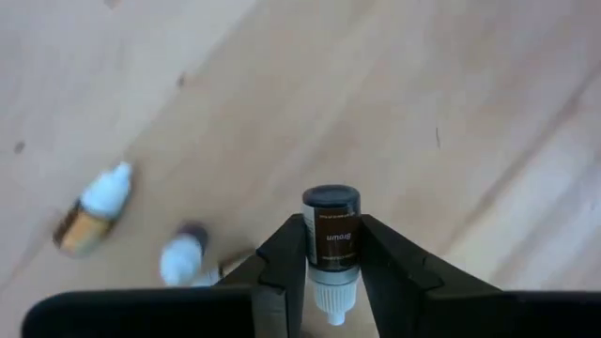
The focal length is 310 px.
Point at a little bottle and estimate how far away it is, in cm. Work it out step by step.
Location: (88, 222)
Edges: (66, 251), (129, 166)
Apparent size = √((129 - 66)² + (251 - 166)²) = 106 px
Actual size ≈ 4.7 cm
Distance = focal length × actual size / apparent size = 310 × 4.7 / 106 = 13.7 cm
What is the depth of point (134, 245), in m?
0.157
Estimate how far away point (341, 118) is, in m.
0.167
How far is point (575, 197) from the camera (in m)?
0.206
